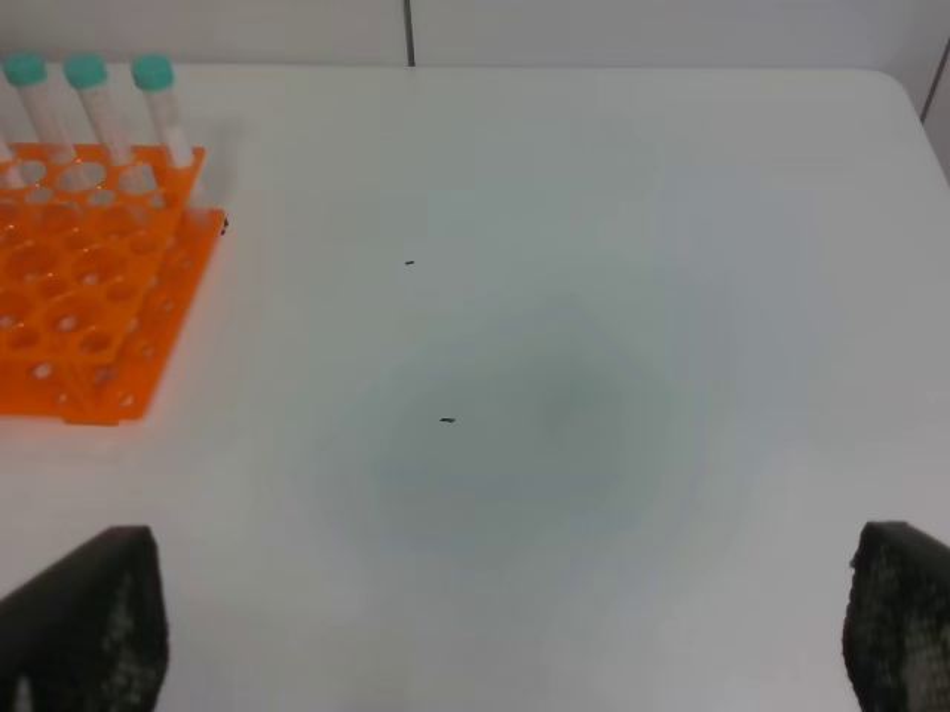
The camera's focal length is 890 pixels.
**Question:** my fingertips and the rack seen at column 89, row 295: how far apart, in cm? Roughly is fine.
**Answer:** 40cm

